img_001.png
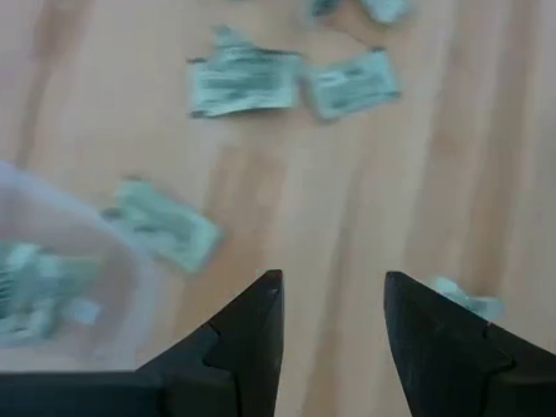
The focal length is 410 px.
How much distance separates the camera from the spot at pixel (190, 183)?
24.0 cm.
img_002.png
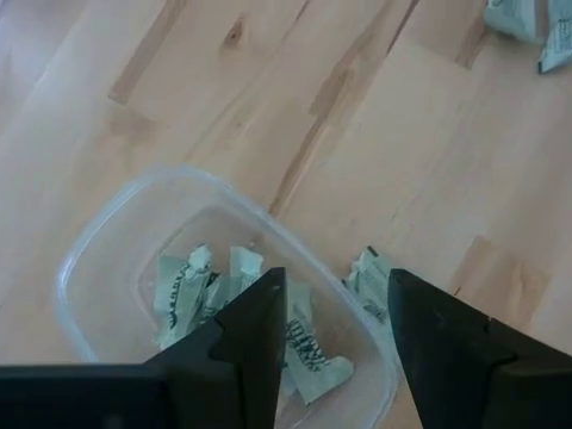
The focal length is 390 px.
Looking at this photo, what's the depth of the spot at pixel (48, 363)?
21.2 cm.
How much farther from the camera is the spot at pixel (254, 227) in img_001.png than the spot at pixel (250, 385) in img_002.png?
18.2 cm.
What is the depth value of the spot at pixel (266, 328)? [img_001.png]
7.5 cm.
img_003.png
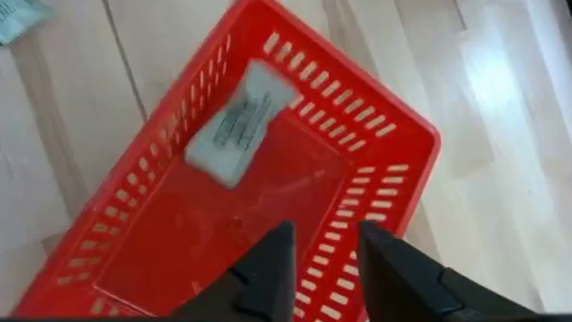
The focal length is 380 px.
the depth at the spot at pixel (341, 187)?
21.8 cm.
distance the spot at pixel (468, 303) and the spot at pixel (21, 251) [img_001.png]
27.0 cm.
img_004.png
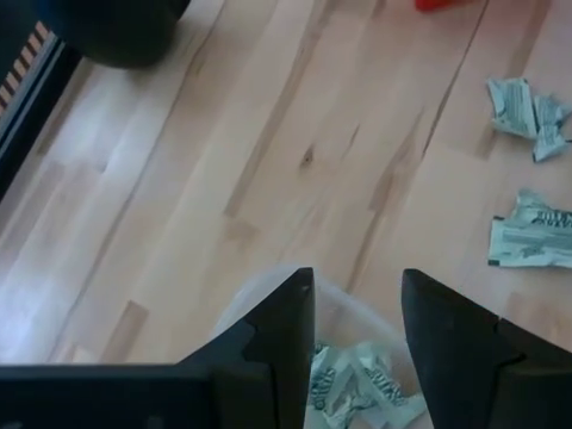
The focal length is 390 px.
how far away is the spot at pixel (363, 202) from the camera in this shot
28.4 cm.
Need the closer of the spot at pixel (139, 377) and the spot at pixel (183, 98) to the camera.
The spot at pixel (139, 377).
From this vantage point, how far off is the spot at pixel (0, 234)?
39.2 cm.
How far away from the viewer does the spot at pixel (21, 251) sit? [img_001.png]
20.6 cm.
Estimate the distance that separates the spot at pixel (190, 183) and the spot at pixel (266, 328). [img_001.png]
17.6 cm.
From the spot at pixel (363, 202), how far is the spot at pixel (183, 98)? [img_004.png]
19.5 cm.
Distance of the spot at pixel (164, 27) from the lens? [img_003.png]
19.9 cm.
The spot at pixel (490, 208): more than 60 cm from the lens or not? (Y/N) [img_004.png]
N.
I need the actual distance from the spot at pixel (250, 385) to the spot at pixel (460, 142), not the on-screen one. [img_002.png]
18.1 cm.
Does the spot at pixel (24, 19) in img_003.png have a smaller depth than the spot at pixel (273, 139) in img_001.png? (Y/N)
Y.
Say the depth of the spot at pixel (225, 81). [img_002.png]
22.0 cm.
